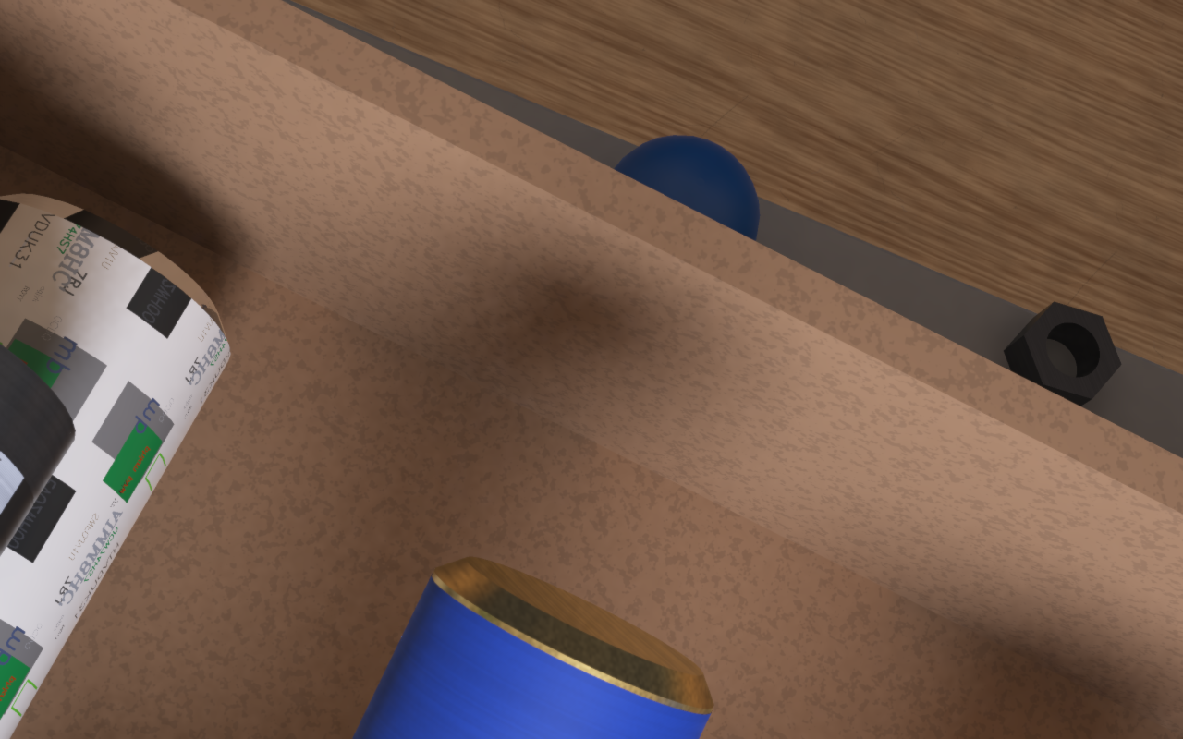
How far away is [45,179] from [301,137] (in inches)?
4.36

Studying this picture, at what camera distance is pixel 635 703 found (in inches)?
10.41

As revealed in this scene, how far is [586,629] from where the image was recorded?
270mm

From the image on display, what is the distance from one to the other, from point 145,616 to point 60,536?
59 mm

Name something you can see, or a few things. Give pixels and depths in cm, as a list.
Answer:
- nut (1078, 340): 48.0 cm

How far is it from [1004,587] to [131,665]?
211 millimetres

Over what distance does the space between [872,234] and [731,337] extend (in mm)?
1047

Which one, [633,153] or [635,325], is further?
[633,153]

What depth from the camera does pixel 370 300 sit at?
1.386 feet

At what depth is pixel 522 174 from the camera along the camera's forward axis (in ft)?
1.095

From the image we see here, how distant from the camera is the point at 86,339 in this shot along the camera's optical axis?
356mm

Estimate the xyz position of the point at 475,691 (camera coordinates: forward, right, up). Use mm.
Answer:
(264, -18, -50)

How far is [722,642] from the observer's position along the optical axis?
1.421ft

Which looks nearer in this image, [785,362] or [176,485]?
[785,362]

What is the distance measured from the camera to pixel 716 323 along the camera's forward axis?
353 mm

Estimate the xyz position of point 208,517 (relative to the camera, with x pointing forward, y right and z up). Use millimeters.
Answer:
(416, -95, -37)

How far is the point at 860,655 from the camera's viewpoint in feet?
1.443

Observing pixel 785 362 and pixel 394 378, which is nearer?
pixel 785 362
